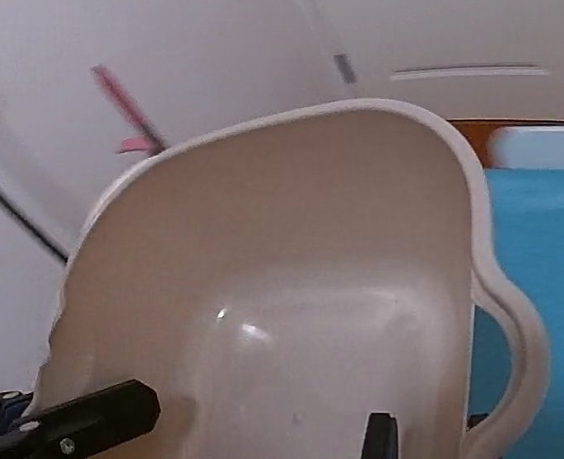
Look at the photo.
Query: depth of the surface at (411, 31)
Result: 1.366 meters
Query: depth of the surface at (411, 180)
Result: 0.124 meters
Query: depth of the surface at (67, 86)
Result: 0.949 meters
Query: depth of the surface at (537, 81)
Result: 1.268 meters
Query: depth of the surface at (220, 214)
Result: 0.155 meters
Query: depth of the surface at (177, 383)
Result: 0.159 meters
